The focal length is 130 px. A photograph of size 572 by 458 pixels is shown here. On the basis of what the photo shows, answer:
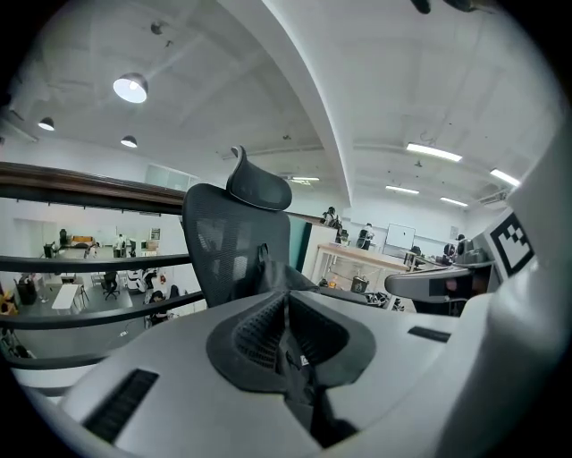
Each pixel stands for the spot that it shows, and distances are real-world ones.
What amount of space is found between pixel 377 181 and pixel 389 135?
2523 millimetres

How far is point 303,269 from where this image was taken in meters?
1.227

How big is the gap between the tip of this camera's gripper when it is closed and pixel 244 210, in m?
0.314

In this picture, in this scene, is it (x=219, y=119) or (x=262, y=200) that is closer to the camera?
(x=262, y=200)

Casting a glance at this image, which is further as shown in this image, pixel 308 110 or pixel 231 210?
pixel 308 110

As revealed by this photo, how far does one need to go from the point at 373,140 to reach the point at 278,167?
375.9 centimetres

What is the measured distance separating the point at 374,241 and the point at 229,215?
6.105 meters

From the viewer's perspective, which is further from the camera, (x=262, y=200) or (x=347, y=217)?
(x=347, y=217)

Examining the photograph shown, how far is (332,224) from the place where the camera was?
297.9cm

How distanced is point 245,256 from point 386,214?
619.7cm

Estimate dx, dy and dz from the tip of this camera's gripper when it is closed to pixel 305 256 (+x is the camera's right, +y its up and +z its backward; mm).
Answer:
(177, -218, -1092)

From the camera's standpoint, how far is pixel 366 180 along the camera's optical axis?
474.0 centimetres

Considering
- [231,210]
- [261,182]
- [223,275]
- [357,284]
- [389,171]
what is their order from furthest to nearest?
[389,171], [357,284], [261,182], [231,210], [223,275]

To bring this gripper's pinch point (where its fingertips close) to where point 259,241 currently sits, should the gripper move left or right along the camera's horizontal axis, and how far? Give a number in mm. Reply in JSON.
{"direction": "left", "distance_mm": 90}

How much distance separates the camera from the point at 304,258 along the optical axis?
1.194 m

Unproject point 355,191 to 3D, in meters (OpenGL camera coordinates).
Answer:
(3.048, 1.499, -5.373)

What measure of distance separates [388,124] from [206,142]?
17.534 ft

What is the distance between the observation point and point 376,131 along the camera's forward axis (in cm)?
240.4

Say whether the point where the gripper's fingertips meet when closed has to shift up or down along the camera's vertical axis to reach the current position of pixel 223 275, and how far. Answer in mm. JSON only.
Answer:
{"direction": "down", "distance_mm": 54}

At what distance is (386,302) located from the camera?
1422 mm

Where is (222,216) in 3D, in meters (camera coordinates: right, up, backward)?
(-0.144, 0.024, -0.297)

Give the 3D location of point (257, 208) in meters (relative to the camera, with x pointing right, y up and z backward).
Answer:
(-0.092, 0.060, -0.456)

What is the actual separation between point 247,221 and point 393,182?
19.191 feet

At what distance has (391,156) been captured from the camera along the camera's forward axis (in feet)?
9.966

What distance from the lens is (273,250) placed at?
1.692ft

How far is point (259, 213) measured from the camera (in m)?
0.460

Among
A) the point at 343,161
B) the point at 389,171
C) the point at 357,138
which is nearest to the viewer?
the point at 343,161
